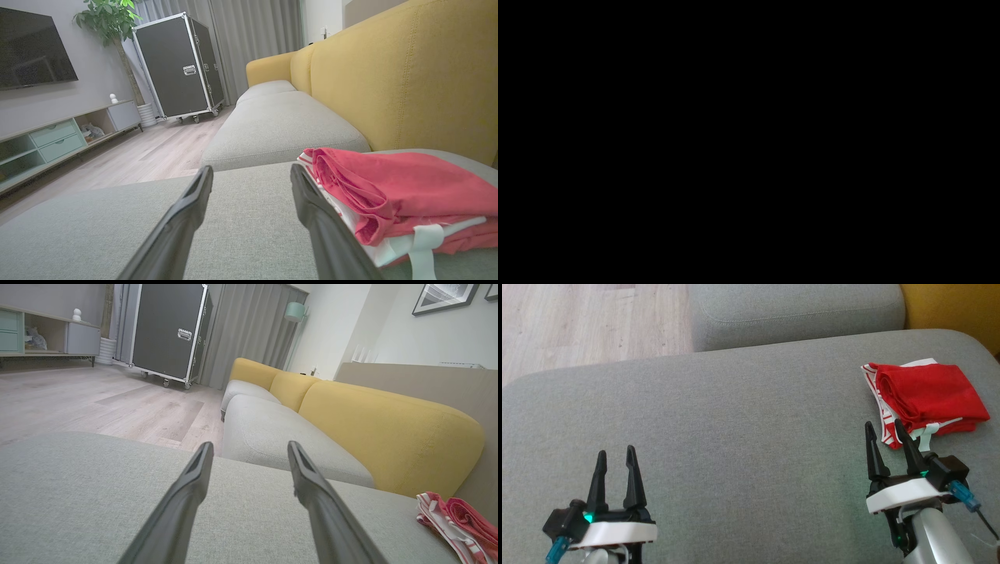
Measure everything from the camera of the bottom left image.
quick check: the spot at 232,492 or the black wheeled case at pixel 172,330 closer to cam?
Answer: the spot at 232,492
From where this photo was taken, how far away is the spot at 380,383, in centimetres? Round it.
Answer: around 127 cm
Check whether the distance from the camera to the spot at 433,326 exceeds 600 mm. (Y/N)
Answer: Y
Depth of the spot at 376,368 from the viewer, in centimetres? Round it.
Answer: around 135 cm
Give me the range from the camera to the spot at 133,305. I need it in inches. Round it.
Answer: around 115 in
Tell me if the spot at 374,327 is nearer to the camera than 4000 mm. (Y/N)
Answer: Y
